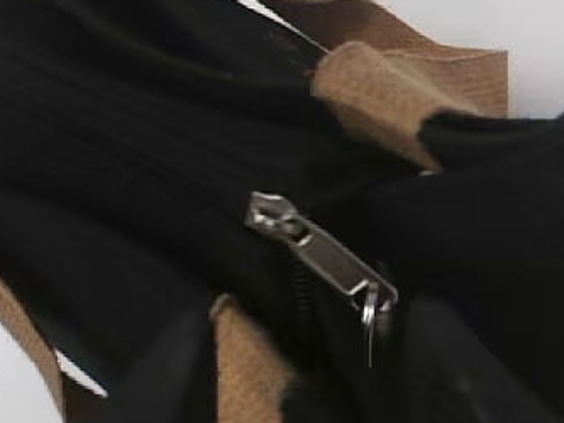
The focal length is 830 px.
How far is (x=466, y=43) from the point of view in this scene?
0.354 metres

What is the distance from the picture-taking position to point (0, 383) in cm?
41.7

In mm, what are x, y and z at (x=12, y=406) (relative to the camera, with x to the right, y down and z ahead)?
(-129, 94, 409)

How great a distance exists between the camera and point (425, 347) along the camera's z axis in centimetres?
10.3

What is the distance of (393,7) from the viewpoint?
0.377m

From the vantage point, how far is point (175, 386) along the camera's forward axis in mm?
94

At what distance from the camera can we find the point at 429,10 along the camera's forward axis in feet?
1.206

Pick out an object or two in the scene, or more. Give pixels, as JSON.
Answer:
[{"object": "zipper", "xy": [320, 259]}]

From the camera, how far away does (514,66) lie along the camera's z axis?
0.341 metres

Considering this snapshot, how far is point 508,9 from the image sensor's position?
13.76 inches
